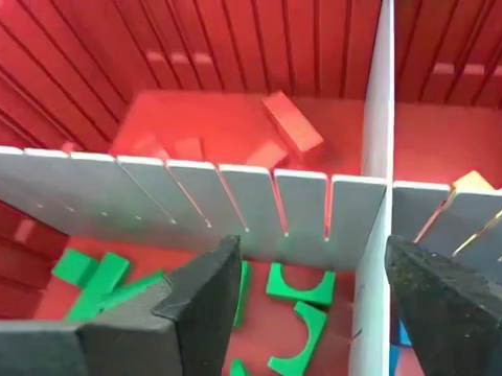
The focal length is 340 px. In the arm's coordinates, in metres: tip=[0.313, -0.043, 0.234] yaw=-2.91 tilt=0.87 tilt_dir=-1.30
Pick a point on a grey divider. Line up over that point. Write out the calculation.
Grey divider: at (258, 209)
Where the gripper would land: (308, 336)
Gap right in the image ~ -0.032 m
Gap up in the image ~ 0.067 m
Image right, in the arm's axes = (cos(yaw), sin(yaw)) = (cos(-2.91), sin(-2.91)) = (-0.973, -0.230)
Image up, in the arm's axes = (-sin(yaw), cos(yaw)) = (0.230, -0.973)
Move = gap right * image right + gap up * image up = -0.032 * (-0.973, -0.230) + 0.067 * (0.230, -0.973) = (0.047, -0.058) m
New position = tip + move = (0.313, -0.043) + (0.047, -0.058) = (0.360, -0.101) m
Length of the move = sqrt(0.047**2 + (-0.058)**2) = 0.075 m
Lined up before moving (within 0.02 m)? 0.075 >= 0.02, so no
